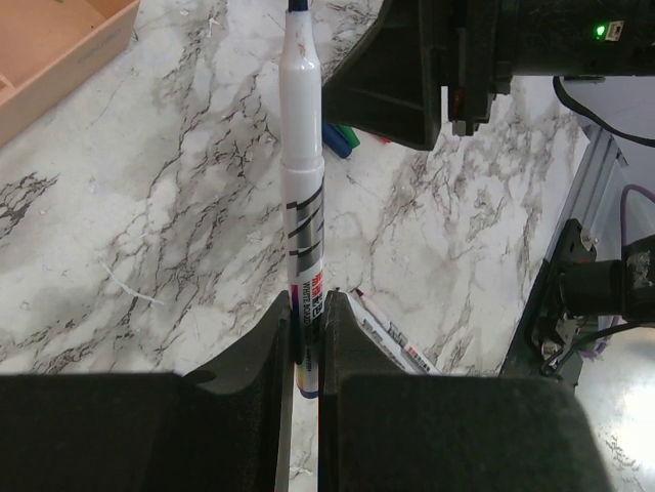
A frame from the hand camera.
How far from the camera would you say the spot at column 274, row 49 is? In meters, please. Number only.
0.302
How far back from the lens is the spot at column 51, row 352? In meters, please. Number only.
0.201
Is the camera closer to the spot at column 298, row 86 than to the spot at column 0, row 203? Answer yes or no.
Yes.
